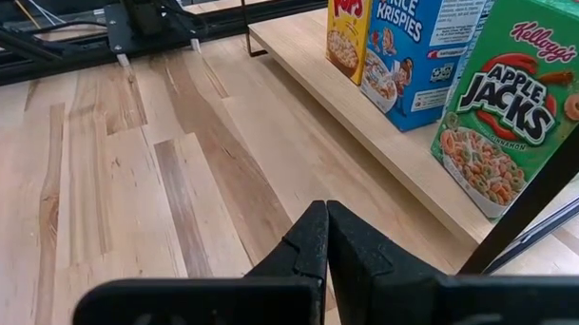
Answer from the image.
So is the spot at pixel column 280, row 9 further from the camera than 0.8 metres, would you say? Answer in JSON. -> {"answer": false}
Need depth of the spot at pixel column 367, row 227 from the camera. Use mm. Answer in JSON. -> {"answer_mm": 80}
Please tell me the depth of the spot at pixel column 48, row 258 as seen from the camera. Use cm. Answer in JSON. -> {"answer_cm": 24.1}
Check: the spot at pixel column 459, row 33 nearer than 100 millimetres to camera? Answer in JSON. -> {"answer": false}
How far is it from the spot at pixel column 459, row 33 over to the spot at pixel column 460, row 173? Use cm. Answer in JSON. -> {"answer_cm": 9.9}
